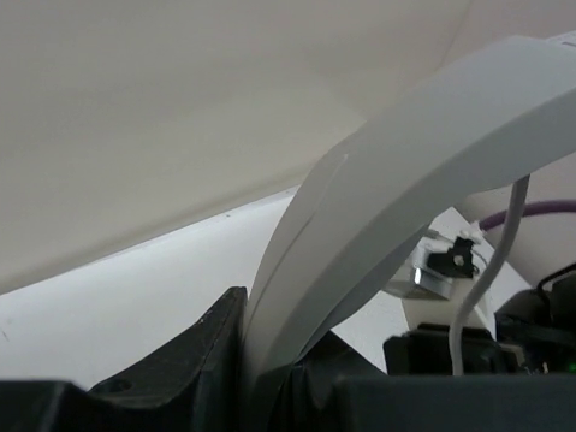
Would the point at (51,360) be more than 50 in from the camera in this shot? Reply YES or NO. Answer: NO
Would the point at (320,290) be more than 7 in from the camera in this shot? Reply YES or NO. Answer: NO
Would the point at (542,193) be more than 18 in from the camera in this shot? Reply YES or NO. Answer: YES
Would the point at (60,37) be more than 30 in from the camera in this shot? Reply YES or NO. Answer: NO
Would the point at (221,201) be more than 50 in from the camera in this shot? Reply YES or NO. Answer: NO
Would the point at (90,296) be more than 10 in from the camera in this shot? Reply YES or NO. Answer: YES
